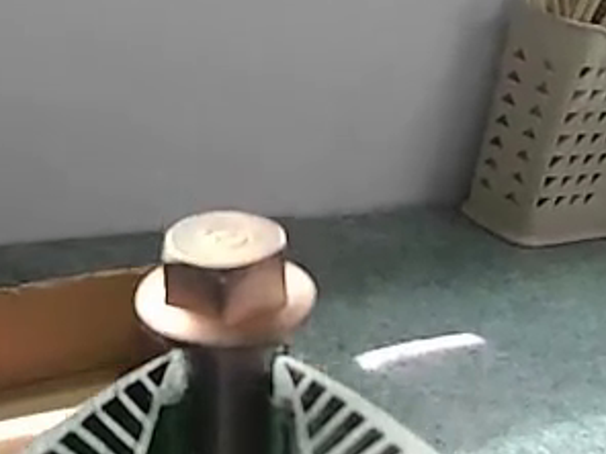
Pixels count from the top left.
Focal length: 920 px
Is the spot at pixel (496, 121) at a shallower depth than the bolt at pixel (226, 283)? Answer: no
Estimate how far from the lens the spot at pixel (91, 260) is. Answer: about 0.510 m
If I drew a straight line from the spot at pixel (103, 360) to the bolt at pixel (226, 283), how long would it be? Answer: about 0.318 m
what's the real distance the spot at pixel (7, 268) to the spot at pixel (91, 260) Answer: about 0.047 m
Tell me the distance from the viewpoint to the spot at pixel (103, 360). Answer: about 0.412 m
